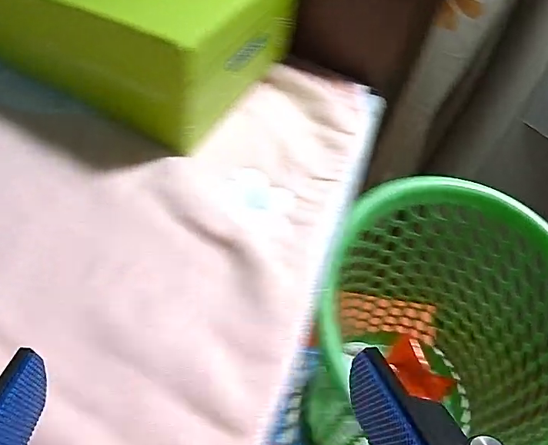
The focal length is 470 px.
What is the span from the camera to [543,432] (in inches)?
12.72

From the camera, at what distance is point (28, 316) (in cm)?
20.5

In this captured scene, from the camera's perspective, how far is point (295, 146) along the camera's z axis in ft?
1.039

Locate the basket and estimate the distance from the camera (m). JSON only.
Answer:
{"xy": [450, 189], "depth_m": 0.409}

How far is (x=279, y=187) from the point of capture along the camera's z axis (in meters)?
0.294

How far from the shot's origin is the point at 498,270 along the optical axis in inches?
17.39

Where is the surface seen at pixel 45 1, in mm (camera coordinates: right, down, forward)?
(-131, -135, 237)

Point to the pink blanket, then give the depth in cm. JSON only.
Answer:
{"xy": [42, 285], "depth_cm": 21.7}

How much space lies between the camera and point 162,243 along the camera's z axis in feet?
0.813

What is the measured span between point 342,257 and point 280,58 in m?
0.165

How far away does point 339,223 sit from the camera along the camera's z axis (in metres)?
0.292

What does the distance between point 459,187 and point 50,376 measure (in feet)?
1.188

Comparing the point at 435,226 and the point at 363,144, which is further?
the point at 435,226

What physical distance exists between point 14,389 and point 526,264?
17.61 inches

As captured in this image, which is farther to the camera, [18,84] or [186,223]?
[18,84]

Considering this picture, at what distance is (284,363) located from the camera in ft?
0.729

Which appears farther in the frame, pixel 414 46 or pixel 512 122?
pixel 512 122

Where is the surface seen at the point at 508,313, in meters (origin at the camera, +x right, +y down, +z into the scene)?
(0.247, 0.092, 0.445)

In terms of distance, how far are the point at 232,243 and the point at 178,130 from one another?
0.076 m

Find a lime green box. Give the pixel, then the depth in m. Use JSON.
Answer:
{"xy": [135, 16], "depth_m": 0.230}
